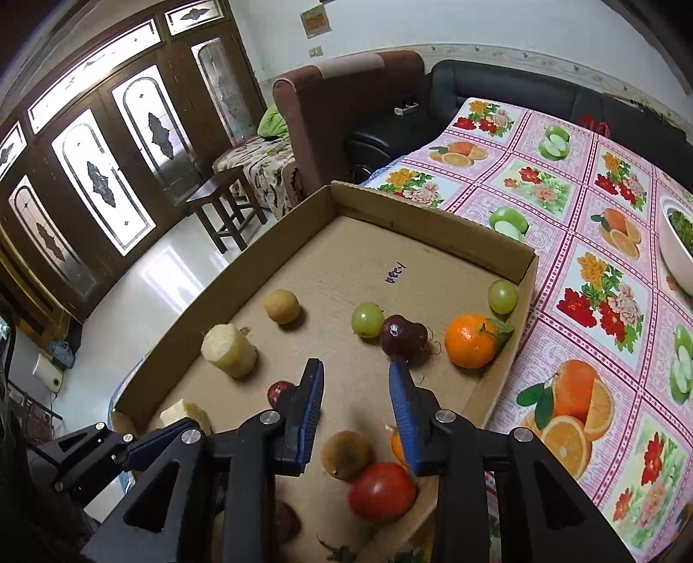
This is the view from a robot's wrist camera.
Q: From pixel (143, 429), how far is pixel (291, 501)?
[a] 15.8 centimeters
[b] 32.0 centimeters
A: [a]
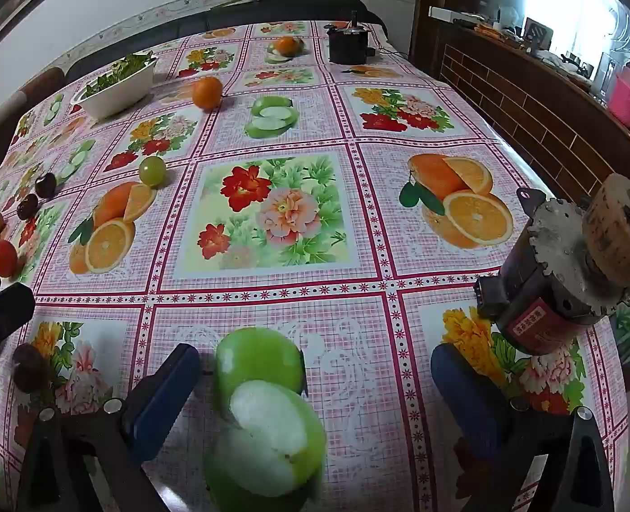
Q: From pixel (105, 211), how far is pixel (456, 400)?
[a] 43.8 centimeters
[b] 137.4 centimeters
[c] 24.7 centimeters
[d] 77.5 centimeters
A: [c]
